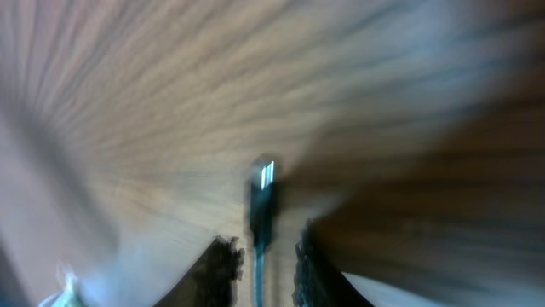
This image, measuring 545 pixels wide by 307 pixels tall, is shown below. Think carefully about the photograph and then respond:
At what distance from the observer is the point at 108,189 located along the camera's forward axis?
0.197 m

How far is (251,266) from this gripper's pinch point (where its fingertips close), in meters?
0.033

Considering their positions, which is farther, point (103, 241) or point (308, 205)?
point (103, 241)

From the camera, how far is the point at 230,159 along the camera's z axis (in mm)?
102

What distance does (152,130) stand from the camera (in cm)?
12.5

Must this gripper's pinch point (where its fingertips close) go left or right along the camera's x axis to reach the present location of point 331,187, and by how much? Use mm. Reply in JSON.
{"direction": "right", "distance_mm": 18}

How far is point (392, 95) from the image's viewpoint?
2.38 inches

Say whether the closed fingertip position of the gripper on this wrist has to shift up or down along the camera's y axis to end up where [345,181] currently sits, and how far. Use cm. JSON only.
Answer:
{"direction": "up", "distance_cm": 2.7}

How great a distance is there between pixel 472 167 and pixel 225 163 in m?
0.076

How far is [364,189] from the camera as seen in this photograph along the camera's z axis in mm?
75

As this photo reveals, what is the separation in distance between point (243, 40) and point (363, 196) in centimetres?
5.4

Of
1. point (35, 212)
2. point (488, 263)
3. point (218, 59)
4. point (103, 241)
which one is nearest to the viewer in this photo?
point (488, 263)

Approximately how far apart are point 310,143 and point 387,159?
21 mm

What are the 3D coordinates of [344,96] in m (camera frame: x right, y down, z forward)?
(0.018, -0.013, 0.067)

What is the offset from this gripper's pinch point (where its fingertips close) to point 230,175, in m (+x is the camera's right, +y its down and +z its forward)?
(-0.015, -0.026, 0.012)

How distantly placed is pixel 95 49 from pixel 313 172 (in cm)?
11.4

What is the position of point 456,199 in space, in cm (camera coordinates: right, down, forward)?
(4.2, 1.1, 6.2)

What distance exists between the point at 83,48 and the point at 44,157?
0.610 feet

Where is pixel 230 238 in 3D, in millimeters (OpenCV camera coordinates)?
(-18, 39, 125)

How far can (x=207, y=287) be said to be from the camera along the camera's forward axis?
0.066m

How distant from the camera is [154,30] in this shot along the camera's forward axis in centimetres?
9.6

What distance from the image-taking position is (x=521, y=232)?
0.057 metres

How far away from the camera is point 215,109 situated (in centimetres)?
9.5

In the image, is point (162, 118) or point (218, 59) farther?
point (162, 118)

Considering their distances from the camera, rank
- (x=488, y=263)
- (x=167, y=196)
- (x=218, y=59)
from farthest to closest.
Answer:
(x=167, y=196) > (x=218, y=59) > (x=488, y=263)

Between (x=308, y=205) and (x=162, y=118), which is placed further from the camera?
(x=162, y=118)

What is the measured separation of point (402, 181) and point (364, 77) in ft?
0.088
